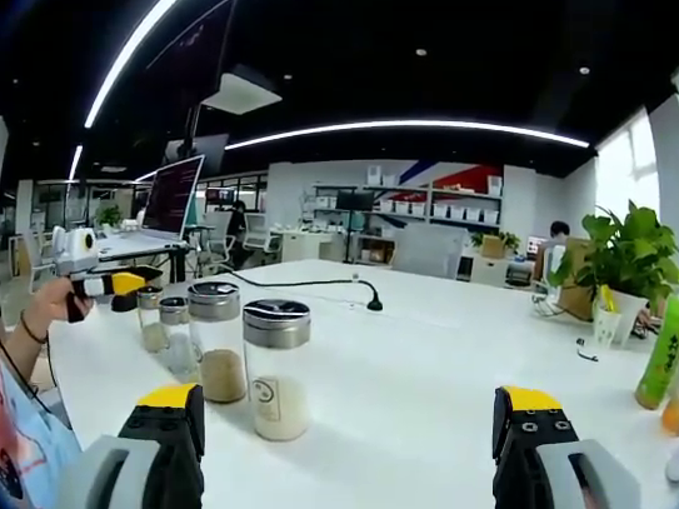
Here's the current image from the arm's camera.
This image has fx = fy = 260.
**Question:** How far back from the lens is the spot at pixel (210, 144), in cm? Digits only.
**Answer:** 179.9

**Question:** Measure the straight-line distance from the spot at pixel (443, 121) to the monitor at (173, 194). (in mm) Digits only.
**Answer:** 3533

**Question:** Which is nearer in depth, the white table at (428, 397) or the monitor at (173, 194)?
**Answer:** white table

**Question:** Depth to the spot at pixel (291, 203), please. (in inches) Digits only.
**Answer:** 214.1

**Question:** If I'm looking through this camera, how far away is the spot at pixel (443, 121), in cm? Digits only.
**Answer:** 312.3

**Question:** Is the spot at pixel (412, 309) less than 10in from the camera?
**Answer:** No

